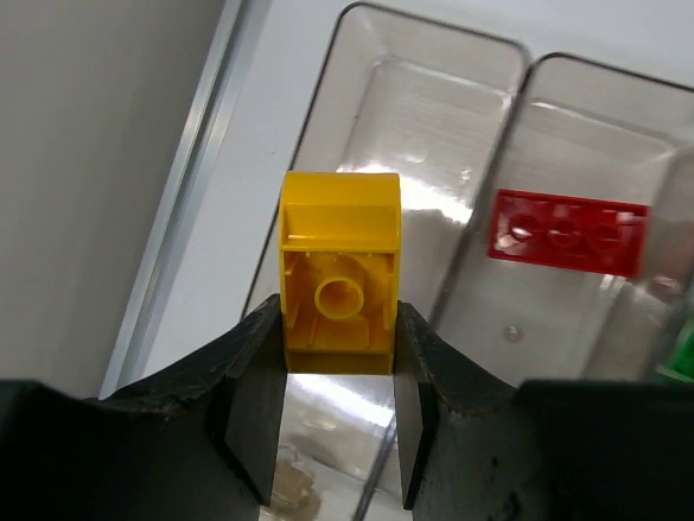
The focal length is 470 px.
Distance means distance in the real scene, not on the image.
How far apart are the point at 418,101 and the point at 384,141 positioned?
0.03 meters

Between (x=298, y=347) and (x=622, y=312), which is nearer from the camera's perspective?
(x=298, y=347)

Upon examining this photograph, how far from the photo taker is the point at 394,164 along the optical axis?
0.24m

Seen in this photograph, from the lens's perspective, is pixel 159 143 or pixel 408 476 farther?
pixel 159 143

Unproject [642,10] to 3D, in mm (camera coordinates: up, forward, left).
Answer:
(117, 212, -138)

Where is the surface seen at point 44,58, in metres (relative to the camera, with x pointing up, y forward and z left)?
(0.093, 0.216, 0.139)

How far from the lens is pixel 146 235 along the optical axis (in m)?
0.32

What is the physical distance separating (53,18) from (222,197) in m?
0.11

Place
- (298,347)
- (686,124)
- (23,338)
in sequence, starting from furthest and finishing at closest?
(23,338)
(686,124)
(298,347)

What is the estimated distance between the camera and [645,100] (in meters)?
0.18

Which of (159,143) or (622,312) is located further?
(159,143)

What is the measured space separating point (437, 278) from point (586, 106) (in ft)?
0.35

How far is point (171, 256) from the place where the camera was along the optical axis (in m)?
0.28

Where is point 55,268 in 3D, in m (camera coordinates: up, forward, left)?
(-0.005, 0.267, 0.166)

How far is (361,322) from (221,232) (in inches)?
6.42

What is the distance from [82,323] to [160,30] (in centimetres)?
18.6

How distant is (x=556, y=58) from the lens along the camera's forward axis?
6.56 inches

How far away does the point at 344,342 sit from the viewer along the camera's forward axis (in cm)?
13.2

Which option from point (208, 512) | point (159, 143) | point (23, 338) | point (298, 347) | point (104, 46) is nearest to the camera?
point (208, 512)

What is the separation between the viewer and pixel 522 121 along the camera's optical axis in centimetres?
22.6

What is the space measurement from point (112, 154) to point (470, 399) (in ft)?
0.87

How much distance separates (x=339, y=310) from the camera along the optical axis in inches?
5.08

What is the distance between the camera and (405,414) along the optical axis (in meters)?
0.10
